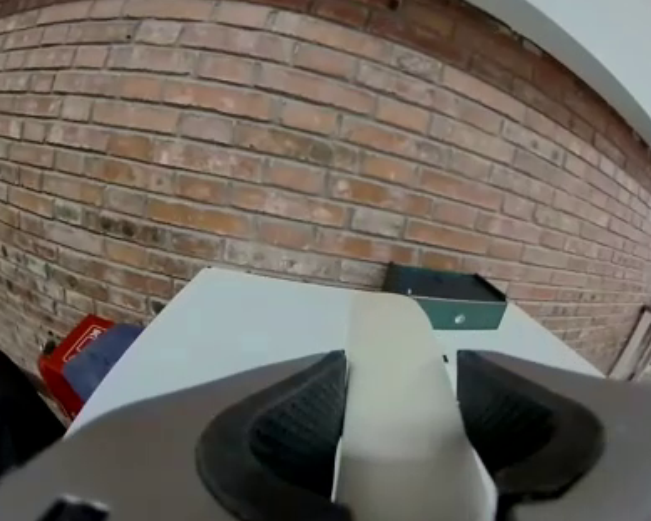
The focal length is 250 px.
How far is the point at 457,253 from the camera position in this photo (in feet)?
1.821

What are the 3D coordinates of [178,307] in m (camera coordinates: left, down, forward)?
(0.245, 0.079, 0.418)

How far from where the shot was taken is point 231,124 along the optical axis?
45.9 centimetres

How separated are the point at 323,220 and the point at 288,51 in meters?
0.346

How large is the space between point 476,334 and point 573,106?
69.1 centimetres

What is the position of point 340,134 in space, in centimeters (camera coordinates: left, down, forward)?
(-2.1, -24.5, 46.3)

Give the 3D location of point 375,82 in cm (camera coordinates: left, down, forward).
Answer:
(-8.2, -35.1, 42.3)

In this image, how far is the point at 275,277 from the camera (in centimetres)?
57.2

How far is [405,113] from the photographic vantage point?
0.442m

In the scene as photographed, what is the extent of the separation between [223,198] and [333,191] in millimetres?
224

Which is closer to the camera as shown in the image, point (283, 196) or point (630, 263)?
point (283, 196)

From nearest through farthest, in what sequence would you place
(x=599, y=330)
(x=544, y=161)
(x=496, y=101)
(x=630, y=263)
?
(x=496, y=101) < (x=544, y=161) < (x=630, y=263) < (x=599, y=330)

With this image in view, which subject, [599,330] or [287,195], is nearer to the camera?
[287,195]

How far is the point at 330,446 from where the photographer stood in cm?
8.6

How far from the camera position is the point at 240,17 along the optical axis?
14.94 inches

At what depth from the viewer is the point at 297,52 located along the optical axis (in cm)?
40.6

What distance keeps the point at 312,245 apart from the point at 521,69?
26.06 inches

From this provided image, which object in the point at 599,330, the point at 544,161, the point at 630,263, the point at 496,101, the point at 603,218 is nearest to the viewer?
the point at 496,101

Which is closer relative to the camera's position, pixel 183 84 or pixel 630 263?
pixel 183 84

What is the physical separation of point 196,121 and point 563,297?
115.6 centimetres

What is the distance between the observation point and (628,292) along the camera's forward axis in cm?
65.1

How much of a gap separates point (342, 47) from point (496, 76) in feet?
1.180

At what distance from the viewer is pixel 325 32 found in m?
0.389
